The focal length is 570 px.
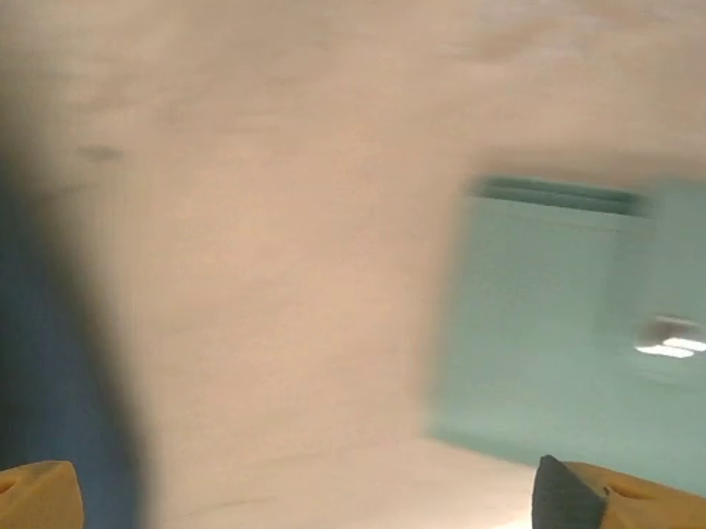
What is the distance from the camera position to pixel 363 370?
0.187 metres

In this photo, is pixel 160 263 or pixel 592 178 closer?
pixel 592 178

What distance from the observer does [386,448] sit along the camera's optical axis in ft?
0.619

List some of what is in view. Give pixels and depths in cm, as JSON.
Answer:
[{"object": "notebook", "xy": [599, 331], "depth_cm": 16.4}]

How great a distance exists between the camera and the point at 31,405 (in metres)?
0.197

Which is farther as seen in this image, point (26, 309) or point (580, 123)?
point (26, 309)

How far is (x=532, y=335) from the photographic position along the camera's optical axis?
170mm

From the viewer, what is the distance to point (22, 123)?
0.214 metres

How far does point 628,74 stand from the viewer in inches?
6.05

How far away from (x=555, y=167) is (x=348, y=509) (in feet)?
0.427

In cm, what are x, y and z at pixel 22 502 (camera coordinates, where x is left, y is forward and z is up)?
(4.5, 7.3, -3.2)

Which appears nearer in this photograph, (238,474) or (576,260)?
(576,260)

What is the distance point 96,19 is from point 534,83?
0.493 feet

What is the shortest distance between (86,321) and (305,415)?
0.097 m

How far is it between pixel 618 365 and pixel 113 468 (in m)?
0.184

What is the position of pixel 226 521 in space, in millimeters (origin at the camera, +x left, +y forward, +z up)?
(48, 213, -99)

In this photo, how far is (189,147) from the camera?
0.638ft

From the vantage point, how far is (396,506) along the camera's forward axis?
19.1cm
